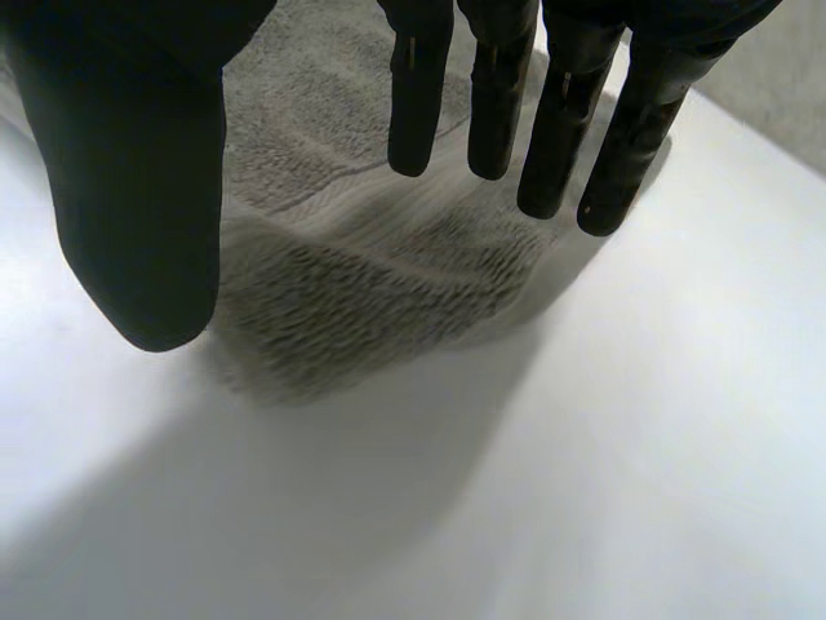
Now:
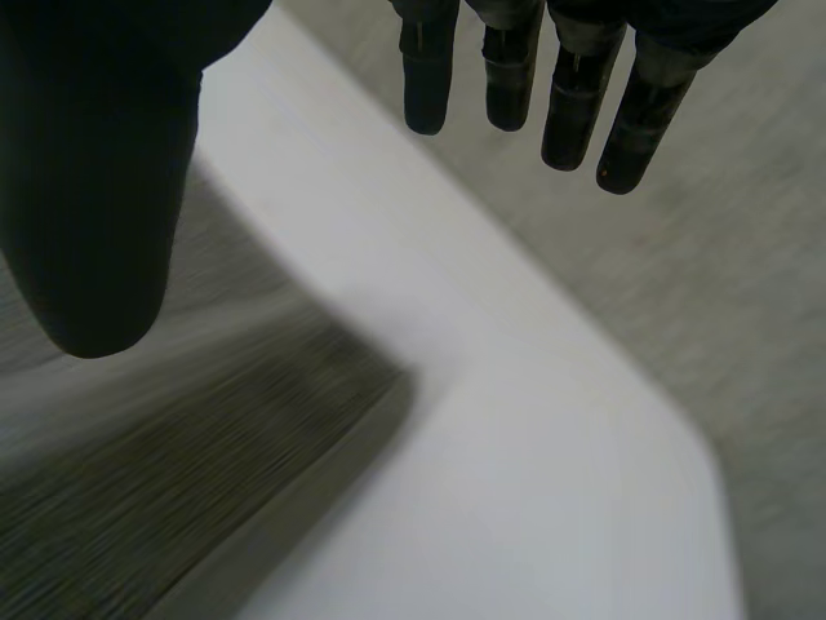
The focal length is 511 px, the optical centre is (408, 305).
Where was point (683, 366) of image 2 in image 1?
out of view
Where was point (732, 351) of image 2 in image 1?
out of view
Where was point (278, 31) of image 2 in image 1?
out of view
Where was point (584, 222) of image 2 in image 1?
[798, 23]
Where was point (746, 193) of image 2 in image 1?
out of view
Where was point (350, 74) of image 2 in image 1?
out of view
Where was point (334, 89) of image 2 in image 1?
out of view
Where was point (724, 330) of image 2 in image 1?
out of view
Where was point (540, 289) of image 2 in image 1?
[743, 118]
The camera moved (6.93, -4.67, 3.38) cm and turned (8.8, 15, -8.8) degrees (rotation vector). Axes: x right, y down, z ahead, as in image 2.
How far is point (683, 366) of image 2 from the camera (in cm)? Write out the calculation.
In image 1: out of view, so can't triangulate
Depth by eye ≈ 58.5 cm
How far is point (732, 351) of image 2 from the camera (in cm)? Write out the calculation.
In image 1: out of view, so can't triangulate
Depth by eye ≈ 55.9 cm
